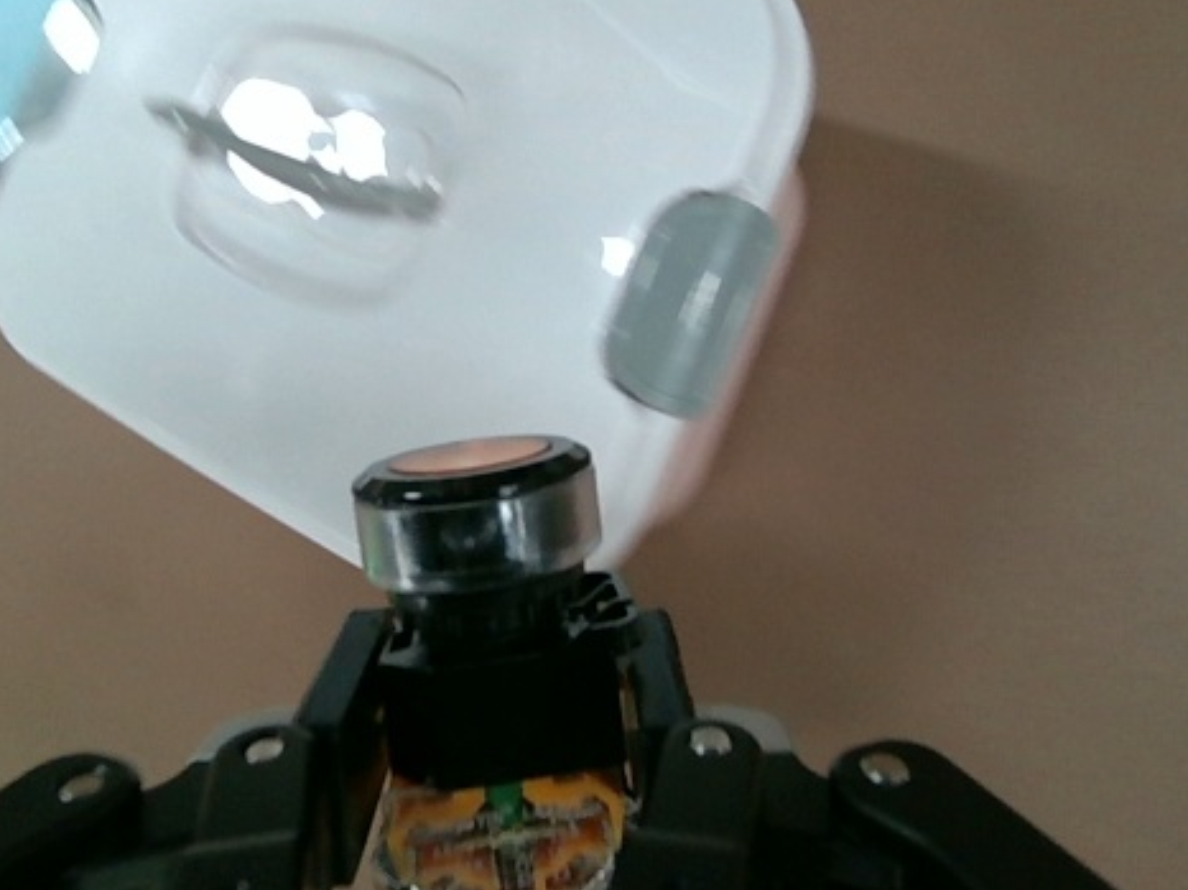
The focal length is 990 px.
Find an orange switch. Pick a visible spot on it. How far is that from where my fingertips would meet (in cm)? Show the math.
Where the fingertips would meet: pixel (507, 661), depth ~ 16.4 cm
Orange switch: pixel (478, 529), depth ~ 12.4 cm
Ahead = object depth - fingertip depth = 12.4 - 16.4 = -4.0 cm
Right of the fingertips ~ -0.1 cm
Down from the fingertips ~ -3.1 cm
Straight-line distance = sqrt(ahead**2 + right**2 + down**2) = sqrt((-4.0)**2 + (-0.1)**2 + (-3.1)**2) = 5.1 cm
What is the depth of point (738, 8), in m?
0.302
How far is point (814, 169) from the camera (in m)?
0.439
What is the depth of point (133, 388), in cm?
35.8
